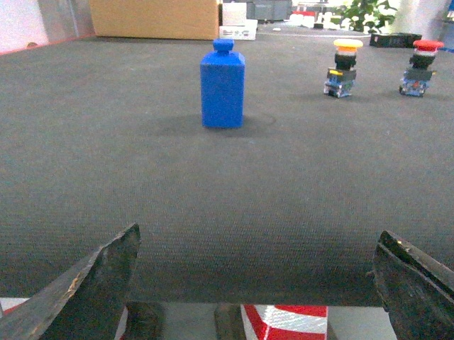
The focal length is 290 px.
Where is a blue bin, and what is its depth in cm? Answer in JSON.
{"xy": [223, 65], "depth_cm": 29.2}
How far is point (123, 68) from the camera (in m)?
0.608
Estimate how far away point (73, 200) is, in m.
0.215
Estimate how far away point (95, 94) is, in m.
0.436
